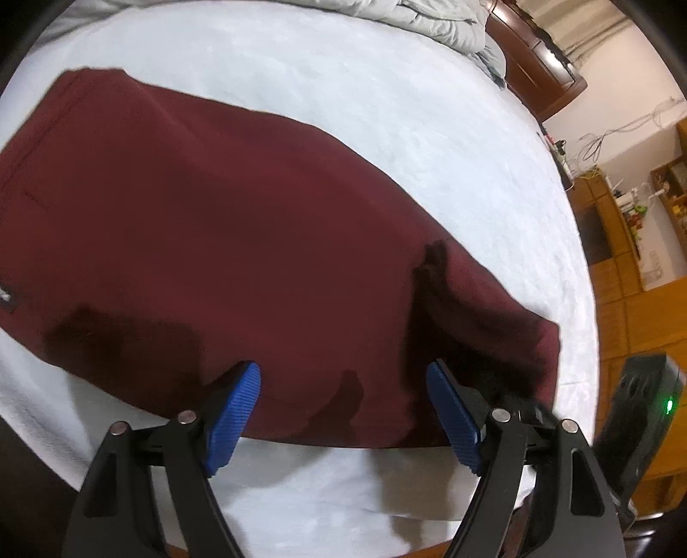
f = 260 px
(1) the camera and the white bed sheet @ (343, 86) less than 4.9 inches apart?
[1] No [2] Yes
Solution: 1
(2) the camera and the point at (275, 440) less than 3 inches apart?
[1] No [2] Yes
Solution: 1
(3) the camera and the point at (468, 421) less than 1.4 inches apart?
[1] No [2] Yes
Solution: 1
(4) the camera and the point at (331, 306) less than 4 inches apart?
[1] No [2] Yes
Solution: 1
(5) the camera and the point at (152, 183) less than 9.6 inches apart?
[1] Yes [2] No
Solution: 1
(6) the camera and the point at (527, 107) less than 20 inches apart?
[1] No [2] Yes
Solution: 1
